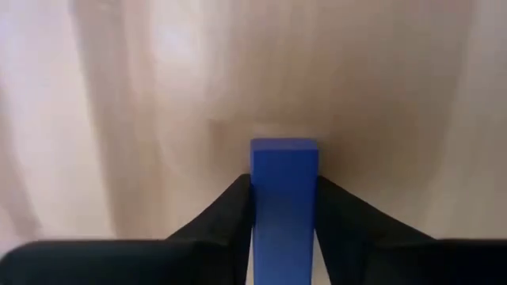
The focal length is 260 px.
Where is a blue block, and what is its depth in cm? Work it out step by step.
Pixel: (283, 190)
Edges: (255, 211), (314, 211)
Span in the image = 314 - 255 = 59 px
Real span: about 2.1 cm
Depth = focal length * real span / span in the image = 260 * 2.1 / 59 = 9.3 cm
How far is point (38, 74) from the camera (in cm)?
9.5
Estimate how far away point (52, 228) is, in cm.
11.8
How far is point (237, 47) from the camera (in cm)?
8.8
